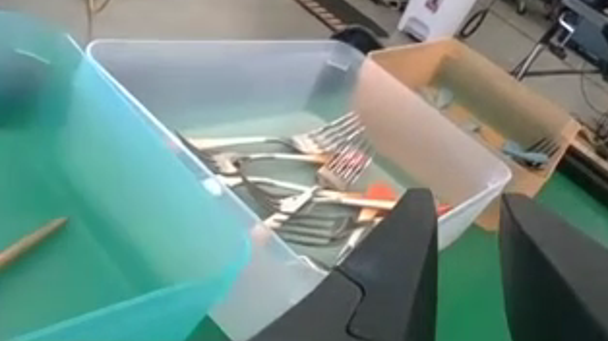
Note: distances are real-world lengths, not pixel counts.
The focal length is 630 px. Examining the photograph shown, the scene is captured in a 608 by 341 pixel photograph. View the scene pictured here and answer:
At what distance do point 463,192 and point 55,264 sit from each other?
0.971 feet

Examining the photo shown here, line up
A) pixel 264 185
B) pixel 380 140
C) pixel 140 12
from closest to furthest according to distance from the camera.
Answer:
pixel 264 185
pixel 380 140
pixel 140 12

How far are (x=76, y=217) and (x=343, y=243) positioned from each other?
0.15 m

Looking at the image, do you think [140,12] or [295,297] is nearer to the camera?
[295,297]

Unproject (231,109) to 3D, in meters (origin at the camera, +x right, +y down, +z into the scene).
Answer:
(-0.051, -0.046, 0.474)

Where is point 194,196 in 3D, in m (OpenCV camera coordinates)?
(-0.046, 0.011, 0.289)

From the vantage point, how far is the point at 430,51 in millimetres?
701

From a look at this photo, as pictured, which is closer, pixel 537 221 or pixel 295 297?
pixel 537 221

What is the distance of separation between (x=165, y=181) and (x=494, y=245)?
0.973 feet

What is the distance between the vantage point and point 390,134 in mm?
516

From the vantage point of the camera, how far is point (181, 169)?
292mm

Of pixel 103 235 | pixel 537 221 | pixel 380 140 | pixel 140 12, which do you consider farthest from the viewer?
pixel 140 12

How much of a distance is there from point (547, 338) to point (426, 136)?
0.43 m

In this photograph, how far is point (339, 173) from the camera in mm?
476

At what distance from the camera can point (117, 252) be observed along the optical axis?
1.059 feet

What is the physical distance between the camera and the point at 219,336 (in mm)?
309

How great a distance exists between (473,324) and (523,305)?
0.34m

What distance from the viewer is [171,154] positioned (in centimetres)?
29.5

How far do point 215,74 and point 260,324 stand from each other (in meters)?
0.20

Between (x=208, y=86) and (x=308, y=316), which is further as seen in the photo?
(x=208, y=86)

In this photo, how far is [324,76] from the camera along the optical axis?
0.53 m

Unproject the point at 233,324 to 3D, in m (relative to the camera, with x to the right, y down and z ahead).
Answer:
(-0.031, 0.070, 0.306)

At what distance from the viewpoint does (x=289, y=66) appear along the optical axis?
0.50 meters
